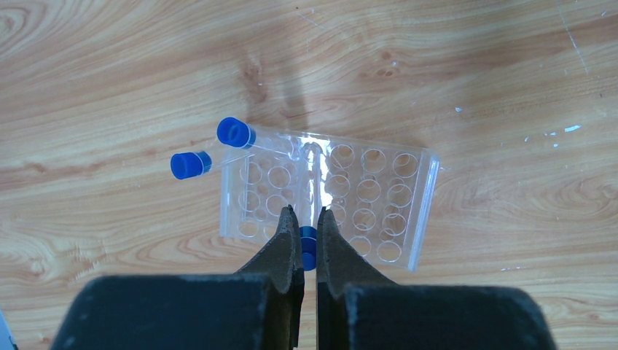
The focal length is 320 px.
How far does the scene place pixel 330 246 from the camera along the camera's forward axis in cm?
9.7

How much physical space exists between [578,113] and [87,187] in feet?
1.21

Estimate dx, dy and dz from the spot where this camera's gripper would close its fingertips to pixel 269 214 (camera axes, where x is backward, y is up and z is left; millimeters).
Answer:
(-93, -11, 33)

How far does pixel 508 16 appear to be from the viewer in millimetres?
188

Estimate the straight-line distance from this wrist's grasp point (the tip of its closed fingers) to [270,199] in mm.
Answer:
95

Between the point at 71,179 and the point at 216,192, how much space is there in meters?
0.13

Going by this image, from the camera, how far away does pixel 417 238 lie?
0.751 ft

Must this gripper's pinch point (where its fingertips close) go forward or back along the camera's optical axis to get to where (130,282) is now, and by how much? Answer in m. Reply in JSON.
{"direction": "back", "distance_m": 0.116}

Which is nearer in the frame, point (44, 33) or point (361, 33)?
point (361, 33)

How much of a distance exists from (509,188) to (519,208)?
16mm

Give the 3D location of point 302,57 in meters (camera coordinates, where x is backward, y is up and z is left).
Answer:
(-0.213, 0.082, 0.008)

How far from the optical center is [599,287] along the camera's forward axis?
8.51 inches

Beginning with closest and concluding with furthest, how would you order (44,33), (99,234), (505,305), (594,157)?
(505,305), (594,157), (44,33), (99,234)

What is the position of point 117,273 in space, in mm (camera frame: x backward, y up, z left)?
(-283, -86, 179)

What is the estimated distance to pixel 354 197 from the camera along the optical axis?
0.23 metres

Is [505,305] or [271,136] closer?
[505,305]

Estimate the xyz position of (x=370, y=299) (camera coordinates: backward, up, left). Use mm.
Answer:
(-33, -13, -6)

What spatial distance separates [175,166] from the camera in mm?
152

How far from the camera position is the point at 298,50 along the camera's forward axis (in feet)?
0.70

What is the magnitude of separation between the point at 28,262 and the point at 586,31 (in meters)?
0.48

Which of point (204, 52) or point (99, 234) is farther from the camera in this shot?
point (99, 234)

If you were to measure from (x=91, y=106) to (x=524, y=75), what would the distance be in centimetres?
31.3

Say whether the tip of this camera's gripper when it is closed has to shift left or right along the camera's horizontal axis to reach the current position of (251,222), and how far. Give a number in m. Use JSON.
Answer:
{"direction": "left", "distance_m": 0.048}

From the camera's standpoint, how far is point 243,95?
226 mm

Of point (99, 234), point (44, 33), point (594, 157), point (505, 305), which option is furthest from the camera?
point (99, 234)

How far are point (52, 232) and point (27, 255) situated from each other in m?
0.04

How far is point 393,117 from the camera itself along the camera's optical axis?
0.697ft
